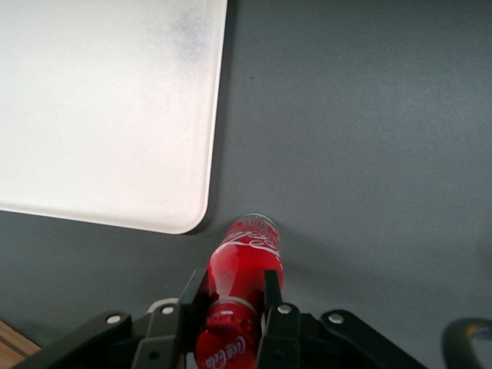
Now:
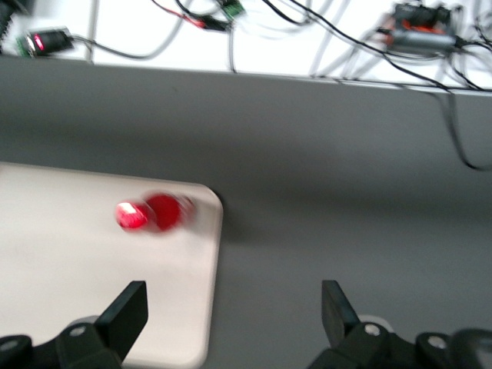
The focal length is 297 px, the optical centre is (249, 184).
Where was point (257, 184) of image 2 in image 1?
out of view
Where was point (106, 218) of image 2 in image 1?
[61, 23]
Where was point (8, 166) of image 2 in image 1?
out of view
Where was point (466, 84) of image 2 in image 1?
out of view
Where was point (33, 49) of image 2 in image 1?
out of view
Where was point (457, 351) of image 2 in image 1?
on the gripper
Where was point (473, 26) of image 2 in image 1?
out of view
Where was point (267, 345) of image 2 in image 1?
[300, 203]
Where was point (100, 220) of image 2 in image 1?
[53, 26]
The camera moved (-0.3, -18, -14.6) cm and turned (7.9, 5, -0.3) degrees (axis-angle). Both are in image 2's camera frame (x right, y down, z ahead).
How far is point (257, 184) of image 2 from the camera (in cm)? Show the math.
Same point in image 1: out of view, so can't triangulate
Estimated depth ≈ 45.8 cm
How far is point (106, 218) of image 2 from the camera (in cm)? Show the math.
Same point in image 1: (61, 23)
Lens distortion: small
Without the rotation = (61, 23) rotated by (-7.9, -5, 0.3) degrees = (37, 64)
Parallax in y = 64 - 218 = -154 px
Pixels from centre = 64 - 184 = -120 px
Depth = (focal length · move down - pixels from centre · move ahead) / parallax = (297 · (-18) - (-120) · (-14.6)) / (-154) = (-5346 - 1752) / (-154) = -7098 / (-154) = 46.1 cm
